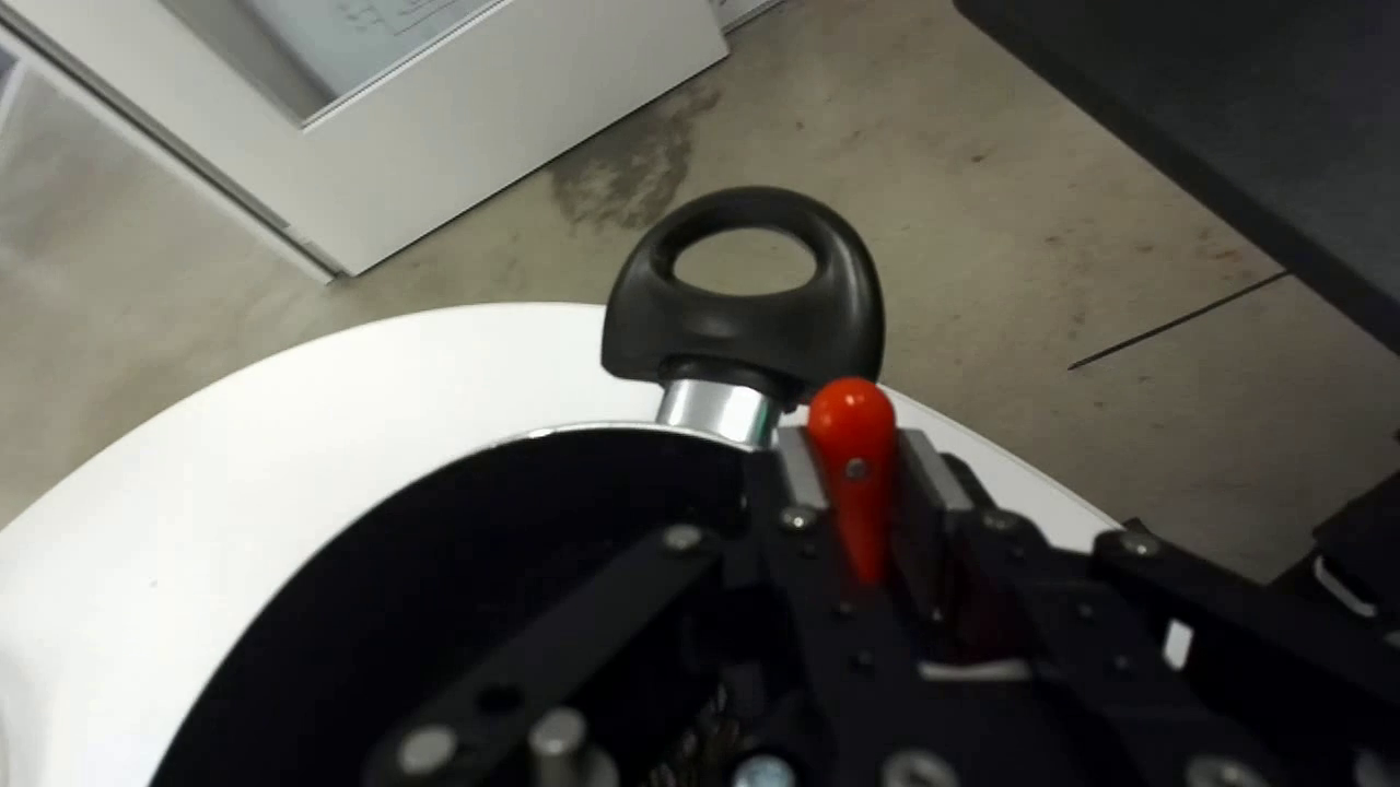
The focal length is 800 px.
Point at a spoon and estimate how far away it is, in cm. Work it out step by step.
Position in the image: (852, 421)
Endpoints: (836, 381), (889, 541)
Span in the image = sqrt((889 - 836)^2 + (541 - 381)^2) = 169 px
Physical span: about 3.5 cm
Distance from the camera = focal length * physical span / span in the image = 800 * 3.5 / 169 = 16.6 cm
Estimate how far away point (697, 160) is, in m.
1.430
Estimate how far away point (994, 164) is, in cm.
116.1
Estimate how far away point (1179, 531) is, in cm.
85.8
